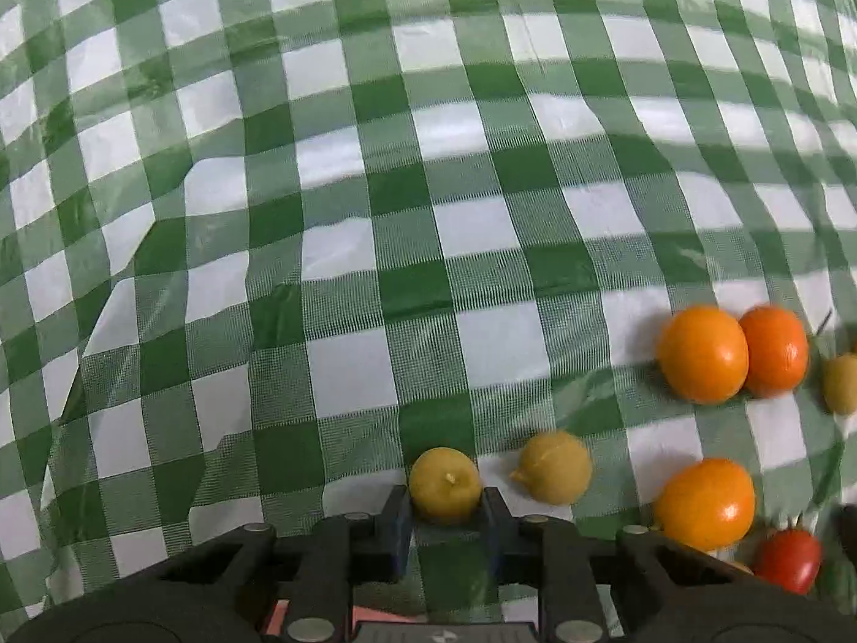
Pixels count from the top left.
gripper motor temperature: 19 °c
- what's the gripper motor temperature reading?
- 19 °c
- Can you tell whether the small yellow fruit @ (x=445, y=481) is broader than 1.2 centimeters? Answer yes or no.
- Yes
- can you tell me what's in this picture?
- a black gripper is over a green and white checkered tablecloth with some small round yellowish, orange and red fruits on it.
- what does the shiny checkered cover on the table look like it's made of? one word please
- plastic
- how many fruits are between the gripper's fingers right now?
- just one
